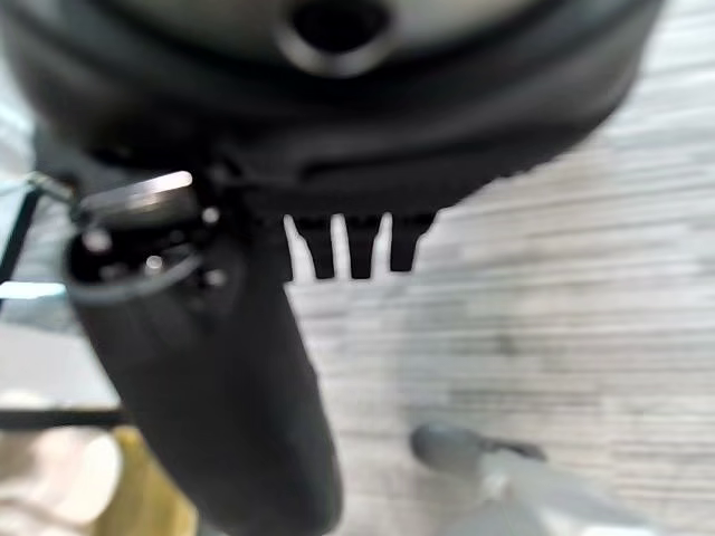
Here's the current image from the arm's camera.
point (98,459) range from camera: 14.5 inches.
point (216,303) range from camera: 2.8 inches.
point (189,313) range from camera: 2.7 inches.
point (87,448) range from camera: 14.8 inches.
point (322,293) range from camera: 26.9 inches.
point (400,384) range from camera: 22.6 inches.
